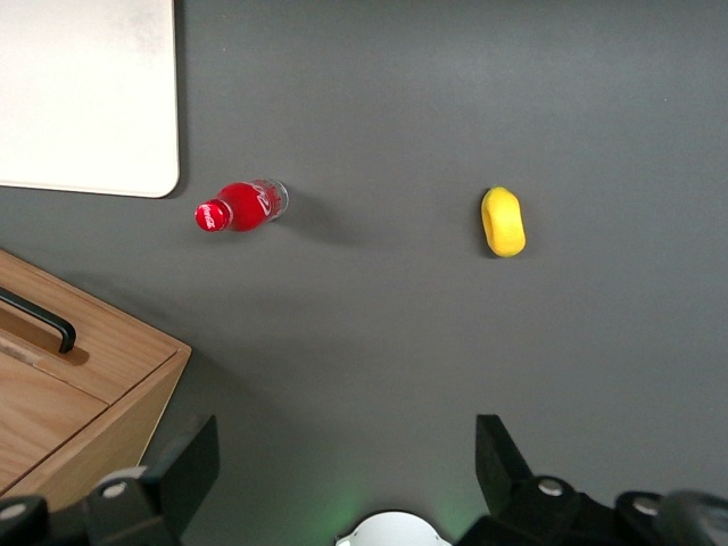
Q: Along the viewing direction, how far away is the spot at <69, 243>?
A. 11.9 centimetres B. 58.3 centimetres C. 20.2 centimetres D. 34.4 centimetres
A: B
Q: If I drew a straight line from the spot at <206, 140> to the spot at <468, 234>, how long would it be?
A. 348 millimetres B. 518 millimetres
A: A
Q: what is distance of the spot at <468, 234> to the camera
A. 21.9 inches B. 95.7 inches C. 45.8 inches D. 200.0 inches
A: A
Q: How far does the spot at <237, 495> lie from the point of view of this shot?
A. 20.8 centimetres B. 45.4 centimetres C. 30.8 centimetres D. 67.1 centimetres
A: D
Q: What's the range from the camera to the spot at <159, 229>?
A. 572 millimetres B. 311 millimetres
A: A
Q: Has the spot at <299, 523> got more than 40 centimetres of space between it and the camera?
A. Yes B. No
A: A
